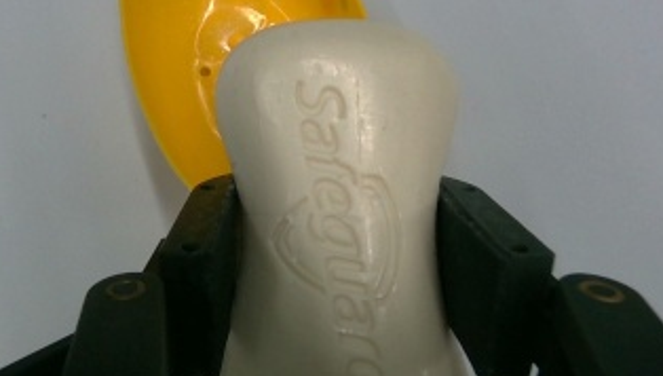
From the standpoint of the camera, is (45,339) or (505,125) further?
(505,125)

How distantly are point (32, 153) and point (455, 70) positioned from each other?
0.18m

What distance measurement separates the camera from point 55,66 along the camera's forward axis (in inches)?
7.15

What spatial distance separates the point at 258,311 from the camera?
0.254ft

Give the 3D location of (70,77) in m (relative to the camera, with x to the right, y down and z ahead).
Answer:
(-0.109, -0.046, 0.182)

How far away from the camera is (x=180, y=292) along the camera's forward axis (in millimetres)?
68

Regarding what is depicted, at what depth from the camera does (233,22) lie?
152 millimetres

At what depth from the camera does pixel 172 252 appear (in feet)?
0.22

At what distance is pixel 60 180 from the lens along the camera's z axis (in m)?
0.17

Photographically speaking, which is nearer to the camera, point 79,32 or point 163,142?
point 163,142

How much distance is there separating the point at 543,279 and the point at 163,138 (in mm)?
101

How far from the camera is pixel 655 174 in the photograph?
8.75 inches

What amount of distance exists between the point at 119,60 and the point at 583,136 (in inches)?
8.26

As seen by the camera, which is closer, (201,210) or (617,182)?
(201,210)

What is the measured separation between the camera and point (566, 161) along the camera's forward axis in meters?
0.21

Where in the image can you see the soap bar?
(343, 235)

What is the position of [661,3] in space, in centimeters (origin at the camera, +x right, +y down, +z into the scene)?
(16.4, -9.2, 24.1)

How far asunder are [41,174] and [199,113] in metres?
0.08
